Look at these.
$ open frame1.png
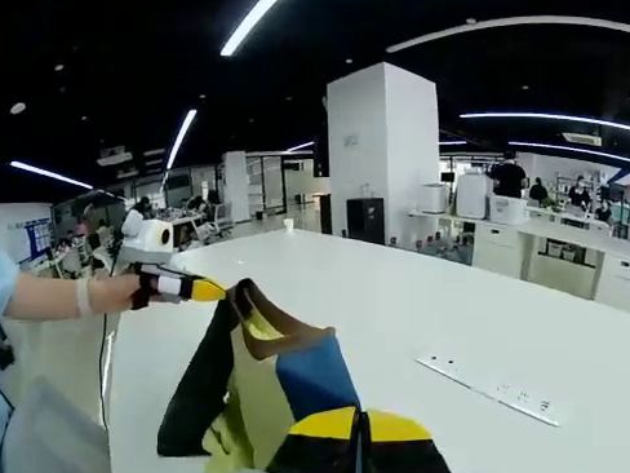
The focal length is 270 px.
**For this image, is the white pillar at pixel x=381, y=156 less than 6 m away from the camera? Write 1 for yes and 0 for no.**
1

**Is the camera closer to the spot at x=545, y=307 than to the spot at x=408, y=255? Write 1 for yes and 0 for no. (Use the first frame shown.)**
1

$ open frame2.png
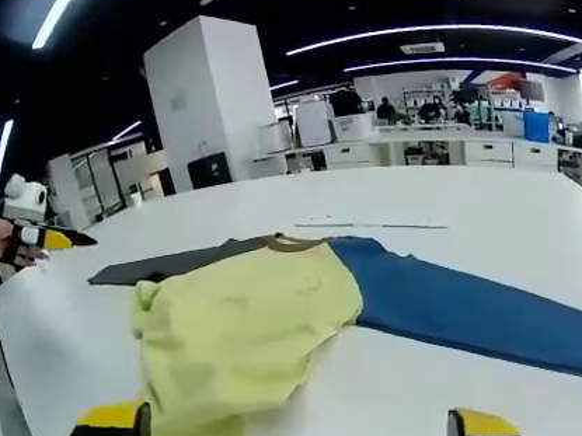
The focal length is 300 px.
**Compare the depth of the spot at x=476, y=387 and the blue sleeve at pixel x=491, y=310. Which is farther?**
the blue sleeve at pixel x=491, y=310

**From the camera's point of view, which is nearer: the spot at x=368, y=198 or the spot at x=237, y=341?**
the spot at x=237, y=341

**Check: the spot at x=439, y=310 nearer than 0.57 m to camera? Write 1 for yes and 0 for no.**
1

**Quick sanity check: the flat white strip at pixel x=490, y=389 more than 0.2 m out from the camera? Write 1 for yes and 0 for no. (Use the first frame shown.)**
1

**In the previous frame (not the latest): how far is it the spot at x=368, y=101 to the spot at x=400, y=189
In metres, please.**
1.08 m

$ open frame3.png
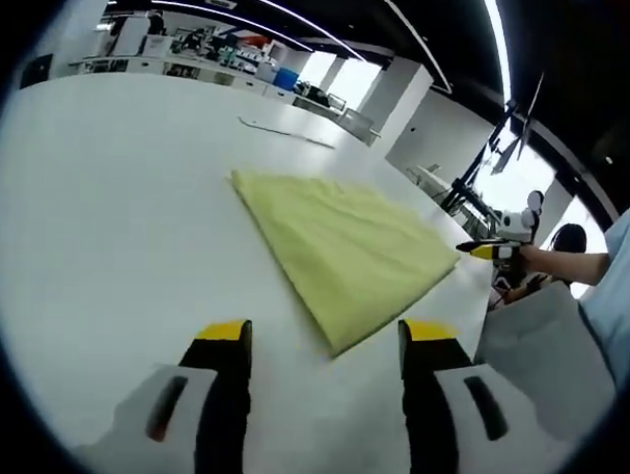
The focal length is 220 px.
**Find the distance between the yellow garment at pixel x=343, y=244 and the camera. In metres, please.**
0.24 m

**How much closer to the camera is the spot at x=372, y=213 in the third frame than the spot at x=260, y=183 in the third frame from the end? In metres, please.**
6.00 m

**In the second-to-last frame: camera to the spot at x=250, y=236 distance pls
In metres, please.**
0.59 m

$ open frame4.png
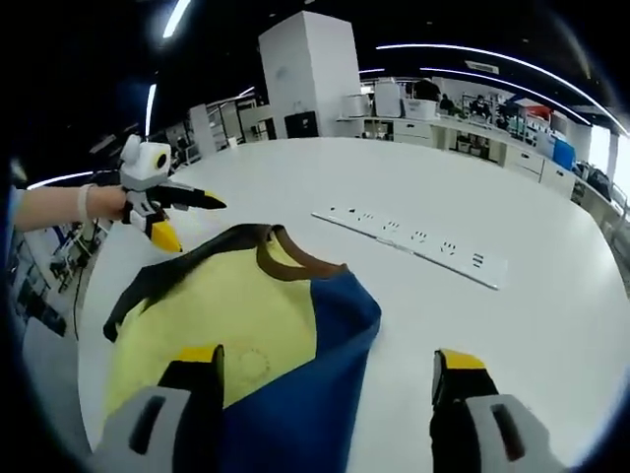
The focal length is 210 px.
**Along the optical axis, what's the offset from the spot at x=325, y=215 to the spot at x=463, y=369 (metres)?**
-0.26 m

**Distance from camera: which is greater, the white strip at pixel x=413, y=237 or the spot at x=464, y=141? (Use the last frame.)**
the spot at x=464, y=141

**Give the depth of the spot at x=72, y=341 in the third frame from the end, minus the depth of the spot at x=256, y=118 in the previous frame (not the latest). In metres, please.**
-0.16 m

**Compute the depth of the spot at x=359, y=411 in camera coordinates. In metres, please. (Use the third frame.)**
0.11 m

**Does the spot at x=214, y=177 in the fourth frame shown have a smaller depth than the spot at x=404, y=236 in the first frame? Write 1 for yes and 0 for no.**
1

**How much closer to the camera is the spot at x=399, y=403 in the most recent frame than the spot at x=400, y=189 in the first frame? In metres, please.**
2.64 m

